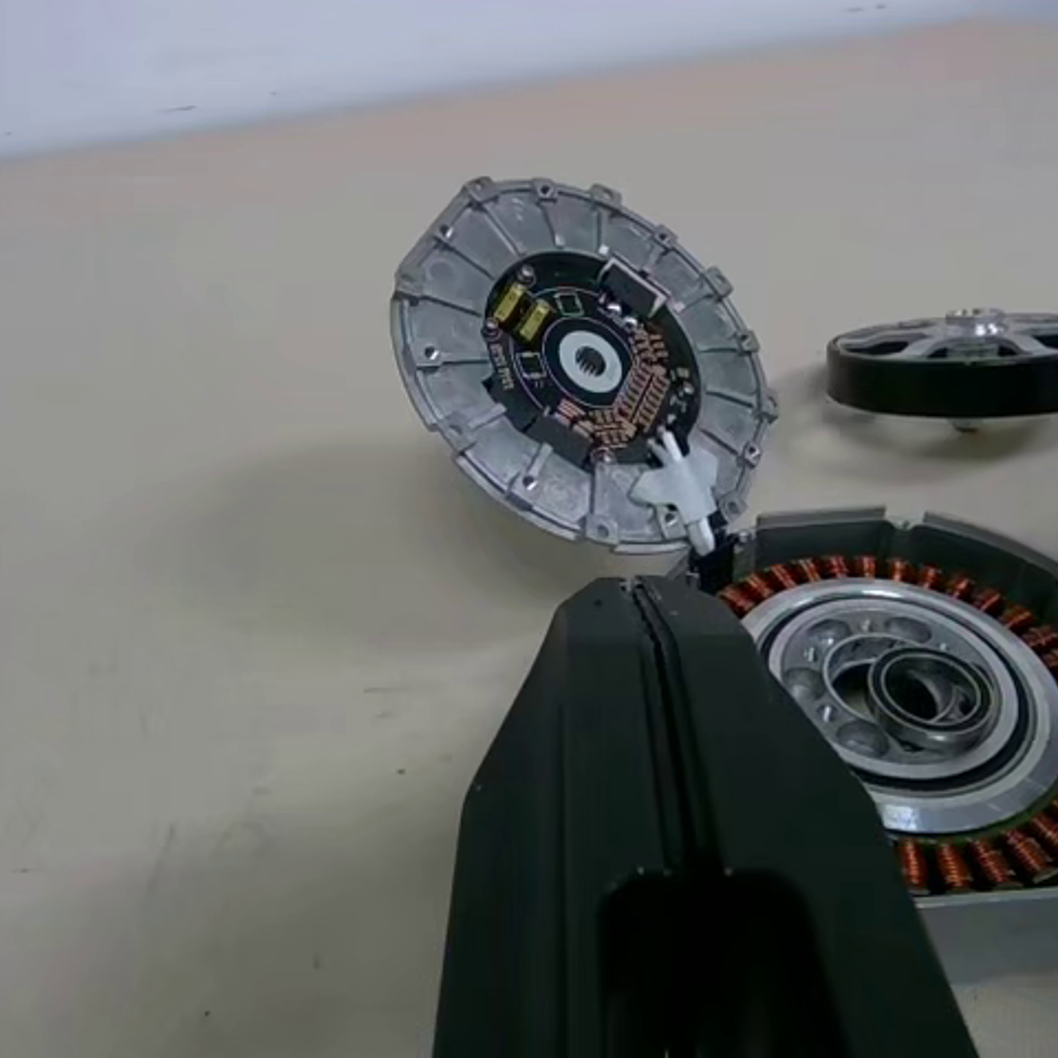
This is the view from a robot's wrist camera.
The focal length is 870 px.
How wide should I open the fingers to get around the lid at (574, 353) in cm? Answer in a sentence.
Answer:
The width across the lid at (574, 353) works out to 8.3 cm.
